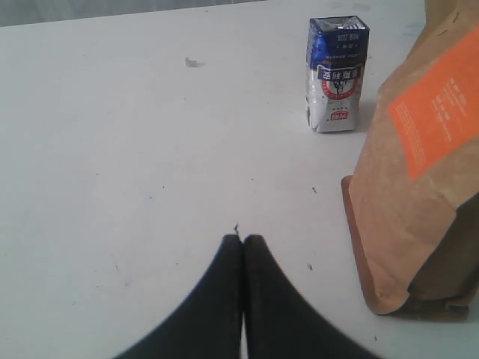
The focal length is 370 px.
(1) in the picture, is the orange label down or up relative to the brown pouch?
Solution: up
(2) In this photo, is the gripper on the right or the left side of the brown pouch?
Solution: left
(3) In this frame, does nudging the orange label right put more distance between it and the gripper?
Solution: yep
